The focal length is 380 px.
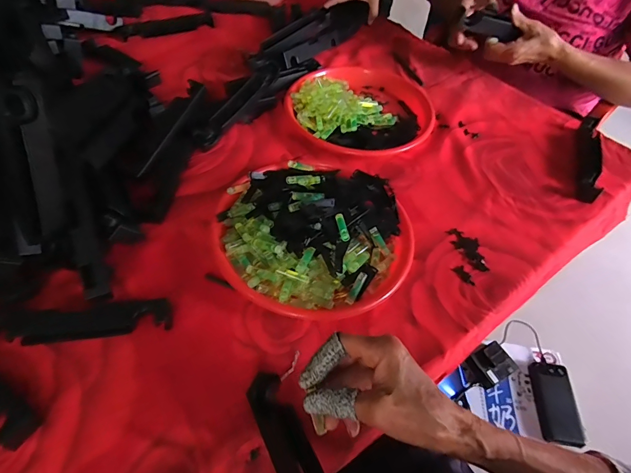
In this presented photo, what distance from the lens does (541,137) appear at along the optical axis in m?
0.681

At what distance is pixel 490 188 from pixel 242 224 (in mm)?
384

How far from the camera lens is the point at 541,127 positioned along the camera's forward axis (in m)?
0.703

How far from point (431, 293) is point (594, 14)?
68.1 centimetres

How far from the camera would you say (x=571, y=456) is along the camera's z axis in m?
0.309

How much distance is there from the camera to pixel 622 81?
0.716m

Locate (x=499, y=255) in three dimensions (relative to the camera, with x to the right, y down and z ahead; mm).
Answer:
(248, 26, 512)

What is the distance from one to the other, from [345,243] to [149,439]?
0.284 metres

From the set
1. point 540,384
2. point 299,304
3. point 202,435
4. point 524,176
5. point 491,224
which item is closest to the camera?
point 202,435

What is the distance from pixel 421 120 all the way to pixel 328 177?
0.847 ft

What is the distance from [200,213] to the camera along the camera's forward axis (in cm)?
53.6

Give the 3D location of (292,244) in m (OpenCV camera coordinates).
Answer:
(-0.027, 0.010, 0.449)

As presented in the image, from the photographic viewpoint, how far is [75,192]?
0.435m

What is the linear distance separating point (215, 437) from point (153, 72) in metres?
0.654

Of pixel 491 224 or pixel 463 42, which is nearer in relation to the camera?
pixel 491 224

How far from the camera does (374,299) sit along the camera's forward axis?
0.450 metres

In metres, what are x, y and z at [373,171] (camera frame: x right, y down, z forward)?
(0.091, -0.103, 0.600)

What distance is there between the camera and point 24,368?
388 millimetres

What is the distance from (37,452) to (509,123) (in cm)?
82.2

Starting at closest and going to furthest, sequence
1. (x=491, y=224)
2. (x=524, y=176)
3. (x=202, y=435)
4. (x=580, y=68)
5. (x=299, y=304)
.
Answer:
(x=202, y=435)
(x=299, y=304)
(x=491, y=224)
(x=524, y=176)
(x=580, y=68)

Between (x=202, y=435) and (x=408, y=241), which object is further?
(x=408, y=241)

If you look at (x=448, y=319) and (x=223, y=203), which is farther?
(x=223, y=203)

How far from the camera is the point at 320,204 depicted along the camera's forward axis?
1.533 feet
